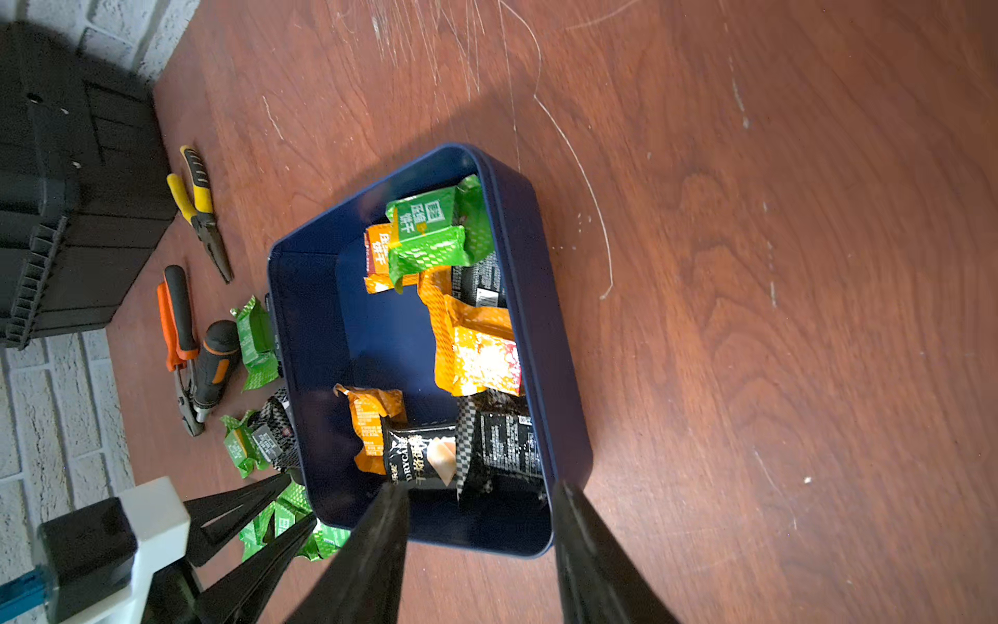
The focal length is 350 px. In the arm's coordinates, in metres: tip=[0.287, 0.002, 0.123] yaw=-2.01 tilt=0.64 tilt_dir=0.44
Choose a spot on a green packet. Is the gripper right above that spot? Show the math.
Green packet: at (438, 219)
Spot straight below the gripper: (590, 391)
Offset right in the picture ≈ -0.074 m
Offset up in the picture ≈ 0.088 m
Picture right, in the arm's axes = (cos(yaw), sin(yaw)) = (cos(-2.01), sin(-2.01)) = (-0.425, -0.905)
Picture up, in the arm's axes = (-sin(yaw), cos(yaw)) = (0.905, -0.425)
Move = offset right × picture right + offset up × picture up = -0.074 × (-0.425, -0.905) + 0.088 × (0.905, -0.425) = (0.111, 0.030) m
New position = tip + move = (0.287, 0.002) + (0.111, 0.030) = (0.398, 0.032) m
Length of the move = √(0.111² + 0.030²) = 0.115 m
Lined up (within 0.02 m)? 0.115 ≥ 0.02, so no
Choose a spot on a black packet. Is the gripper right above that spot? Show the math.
Black packet: at (421, 464)
Spot straight below the gripper: (590, 391)
Offset right in the picture ≈ -0.103 m
Offset up in the picture ≈ -0.056 m
Picture right, in the arm's axes = (cos(yaw), sin(yaw)) = (cos(-2.01), sin(-2.01)) = (-0.425, -0.905)
Picture up, in the arm's axes = (-sin(yaw), cos(yaw)) = (0.905, -0.425)
Move = offset right × picture right + offset up × picture up = -0.103 × (-0.425, -0.905) + (-0.056) × (0.905, -0.425) = (-0.007, 0.117) m
New position = tip + move = (0.287, 0.002) + (-0.007, 0.117) = (0.280, 0.119) m
Length of the move = √((-0.007)² + 0.117²) = 0.117 m
Lined up (within 0.02 m)? 0.117 ≥ 0.02, so no
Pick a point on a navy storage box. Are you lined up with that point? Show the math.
Navy storage box: at (351, 336)
Spot straight below the gripper: (590, 391)
Offset right in the picture ≈ -0.195 m
Offset up in the picture ≈ 0.013 m
Picture right, in the arm's axes = (cos(yaw), sin(yaw)) = (cos(-2.01), sin(-2.01)) = (-0.425, -0.905)
Picture up, in the arm's axes = (-sin(yaw), cos(yaw)) = (0.905, -0.425)
Move = offset right × picture right + offset up × picture up = -0.195 × (-0.425, -0.905) + 0.013 × (0.905, -0.425) = (0.095, 0.171) m
New position = tip + move = (0.287, 0.002) + (0.095, 0.171) = (0.382, 0.173) m
Length of the move = √(0.095² + 0.171²) = 0.196 m
Lined up (within 0.02 m)? 0.196 ≥ 0.02, so no
